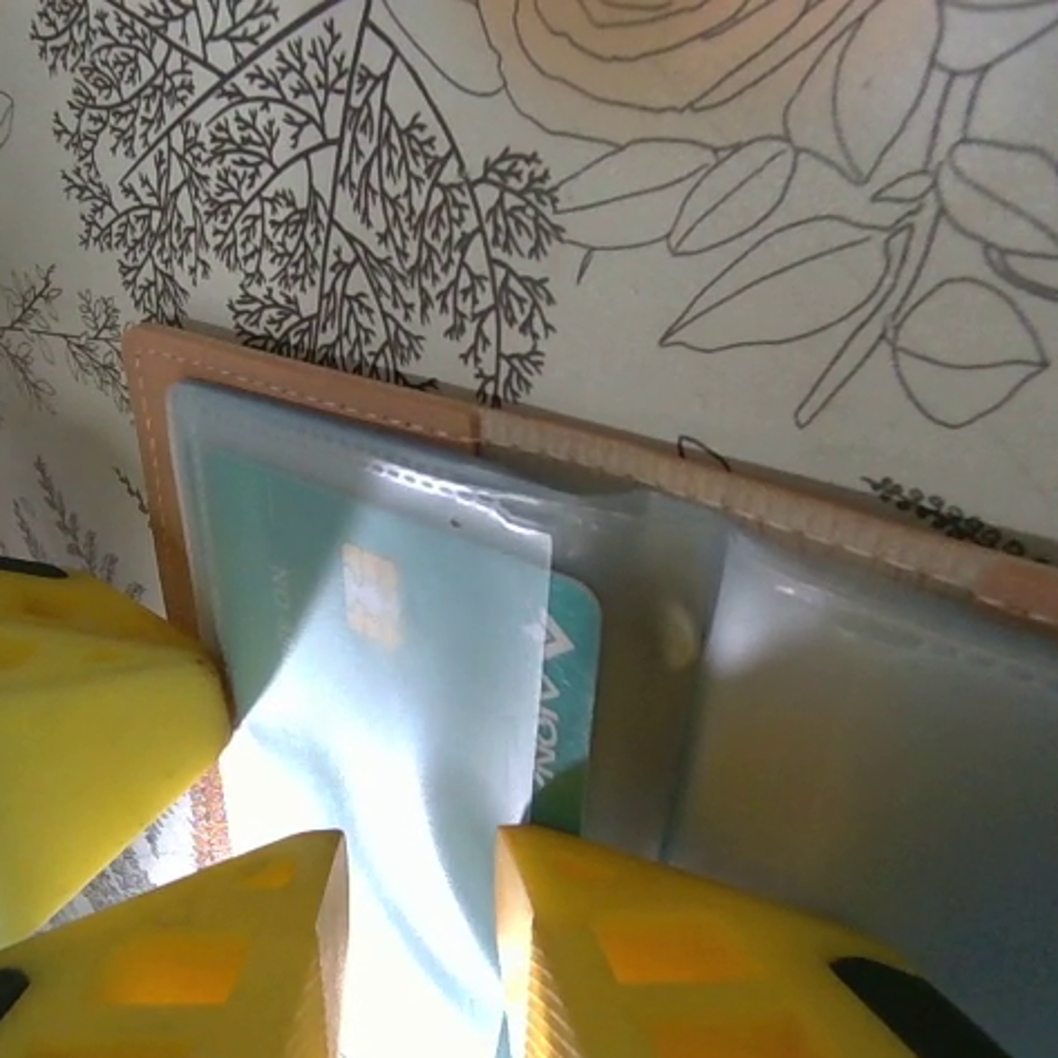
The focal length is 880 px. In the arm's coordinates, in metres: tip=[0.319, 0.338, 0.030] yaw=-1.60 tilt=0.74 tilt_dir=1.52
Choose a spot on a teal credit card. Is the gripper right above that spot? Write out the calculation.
Teal credit card: pixel (569, 672)
Going straight down, the gripper lands at: (469, 830)
Offset right in the image: about 0.012 m
Offset up in the image: about 0.026 m
Image right, in the arm's axes = (cos(yaw), sin(yaw)) = (cos(-1.60), sin(-1.60)) = (-0.029, -1.000)
Image up, in the arm's axes = (-sin(yaw), cos(yaw)) = (1.000, -0.029)
Move = offset right * image right + offset up * image up = 0.012 * (-0.029, -1.000) + 0.026 * (1.000, -0.029) = (0.026, -0.013) m
Target = tip + move = (0.319, 0.338) + (0.026, -0.013) = (0.345, 0.325) m
Length of the move = sqrt(0.026^2 + (-0.013)^2) = 0.029 m
Lined up (within 0.02 m)? 0.029 >= 0.02, so no
